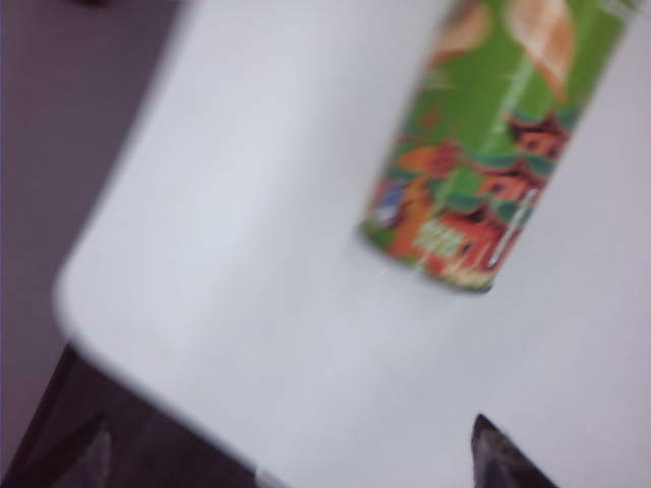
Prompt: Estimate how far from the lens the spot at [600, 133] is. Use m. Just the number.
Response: 0.224

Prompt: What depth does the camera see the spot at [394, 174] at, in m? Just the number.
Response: 0.193

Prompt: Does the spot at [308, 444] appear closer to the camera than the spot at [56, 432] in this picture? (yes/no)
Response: yes

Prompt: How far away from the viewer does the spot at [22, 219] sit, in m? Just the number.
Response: 0.757

